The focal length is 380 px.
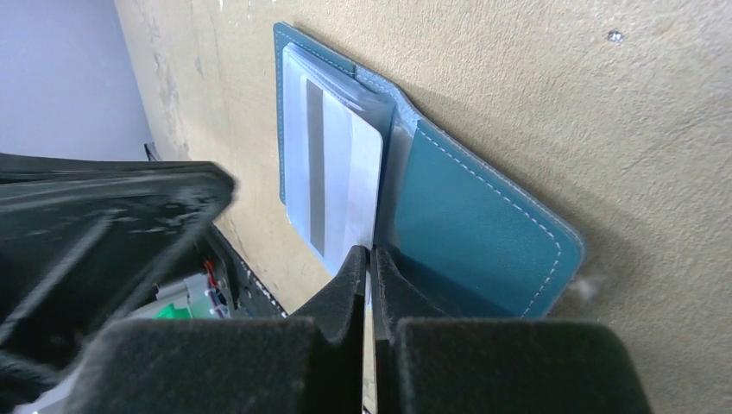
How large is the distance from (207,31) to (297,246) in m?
0.16

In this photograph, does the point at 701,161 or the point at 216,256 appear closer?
the point at 701,161

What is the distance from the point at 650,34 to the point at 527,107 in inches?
1.12

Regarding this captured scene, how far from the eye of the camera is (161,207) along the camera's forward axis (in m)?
0.12

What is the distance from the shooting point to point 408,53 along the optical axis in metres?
0.12

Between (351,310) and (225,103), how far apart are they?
9.33 inches

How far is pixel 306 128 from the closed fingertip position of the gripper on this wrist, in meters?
0.06

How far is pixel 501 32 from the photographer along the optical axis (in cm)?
9.4

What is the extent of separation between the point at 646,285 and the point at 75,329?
0.555 feet

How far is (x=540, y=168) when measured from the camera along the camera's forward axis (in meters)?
0.10

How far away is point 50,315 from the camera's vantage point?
12.0cm

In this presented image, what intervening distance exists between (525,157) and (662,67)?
0.04 metres

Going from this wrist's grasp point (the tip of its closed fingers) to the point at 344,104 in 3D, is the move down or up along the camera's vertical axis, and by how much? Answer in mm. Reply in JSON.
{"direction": "up", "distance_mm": 52}

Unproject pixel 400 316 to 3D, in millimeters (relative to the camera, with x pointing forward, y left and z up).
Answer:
(78, -6, -22)

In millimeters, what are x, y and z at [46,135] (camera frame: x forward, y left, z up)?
(549, 485, 115)

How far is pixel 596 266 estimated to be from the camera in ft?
0.31

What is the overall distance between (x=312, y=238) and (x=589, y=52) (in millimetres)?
139

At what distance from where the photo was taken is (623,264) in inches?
3.46

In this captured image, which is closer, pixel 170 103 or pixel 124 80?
pixel 170 103

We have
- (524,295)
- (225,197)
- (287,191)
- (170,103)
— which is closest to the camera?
(524,295)

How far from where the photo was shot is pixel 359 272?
4.32 inches

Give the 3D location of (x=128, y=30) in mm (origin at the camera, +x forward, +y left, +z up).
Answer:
(485, 320, 239)

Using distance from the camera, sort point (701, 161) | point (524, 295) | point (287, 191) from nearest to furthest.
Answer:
point (701, 161) < point (524, 295) < point (287, 191)

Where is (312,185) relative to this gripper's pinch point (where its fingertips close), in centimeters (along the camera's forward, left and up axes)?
(1.8, 2.5, 2.8)

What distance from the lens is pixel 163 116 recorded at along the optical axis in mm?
467

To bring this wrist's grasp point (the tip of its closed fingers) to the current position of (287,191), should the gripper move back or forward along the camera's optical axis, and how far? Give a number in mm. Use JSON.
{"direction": "forward", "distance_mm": 48}

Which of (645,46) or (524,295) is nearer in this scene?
(645,46)
